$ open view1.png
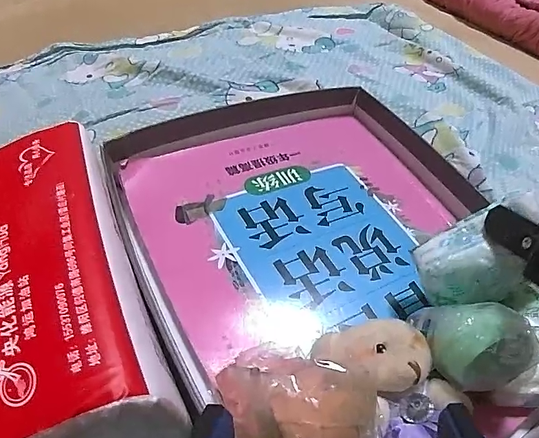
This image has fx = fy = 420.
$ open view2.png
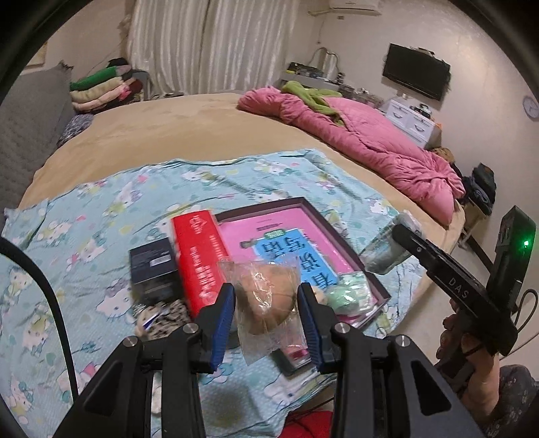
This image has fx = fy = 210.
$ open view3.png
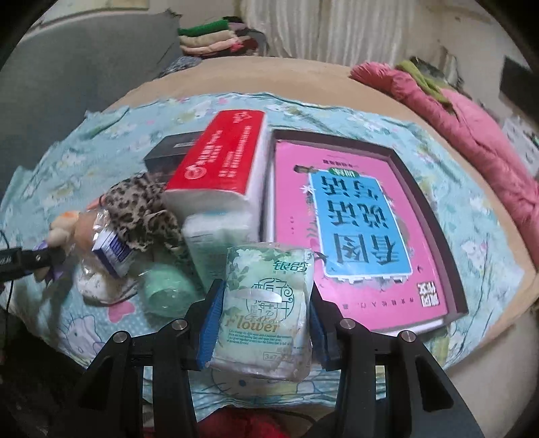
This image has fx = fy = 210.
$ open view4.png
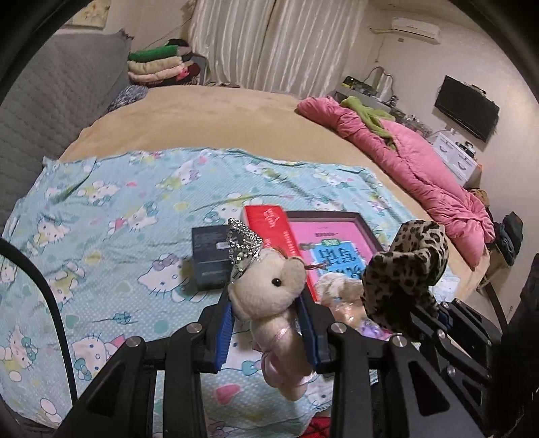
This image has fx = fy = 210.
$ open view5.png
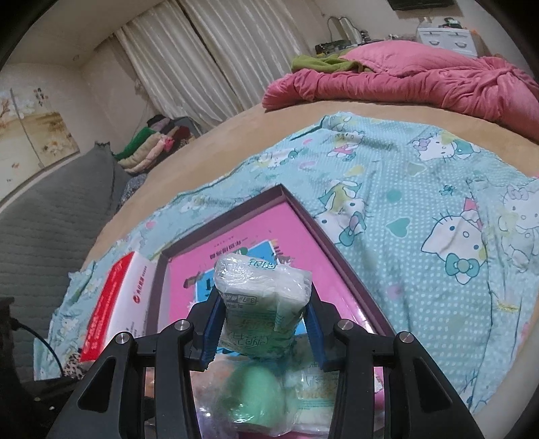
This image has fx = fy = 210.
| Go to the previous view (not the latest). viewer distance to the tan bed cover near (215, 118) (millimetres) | 779 |
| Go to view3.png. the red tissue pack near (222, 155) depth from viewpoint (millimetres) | 172 |
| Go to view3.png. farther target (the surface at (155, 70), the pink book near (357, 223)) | surface at (155, 70) |
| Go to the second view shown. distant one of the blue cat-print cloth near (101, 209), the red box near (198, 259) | blue cat-print cloth |
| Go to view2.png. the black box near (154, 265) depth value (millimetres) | 262 |
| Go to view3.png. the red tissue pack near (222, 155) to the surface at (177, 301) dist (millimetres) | 130 |
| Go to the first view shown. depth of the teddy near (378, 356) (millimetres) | 175 |
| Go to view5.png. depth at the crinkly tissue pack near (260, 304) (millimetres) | 99 |
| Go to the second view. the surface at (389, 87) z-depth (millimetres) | 1647 |
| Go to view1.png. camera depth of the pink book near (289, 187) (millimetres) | 301 |
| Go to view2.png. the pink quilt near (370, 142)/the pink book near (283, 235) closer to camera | pink book |
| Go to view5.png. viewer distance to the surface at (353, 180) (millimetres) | 263 |
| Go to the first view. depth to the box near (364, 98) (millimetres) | 357 |
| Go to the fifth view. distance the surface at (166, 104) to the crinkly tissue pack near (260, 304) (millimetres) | 2857 |
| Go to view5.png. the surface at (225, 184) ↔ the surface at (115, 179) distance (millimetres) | 1448 |
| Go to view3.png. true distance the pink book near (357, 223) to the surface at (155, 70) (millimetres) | 1457 |
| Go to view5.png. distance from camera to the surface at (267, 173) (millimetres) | 415 |
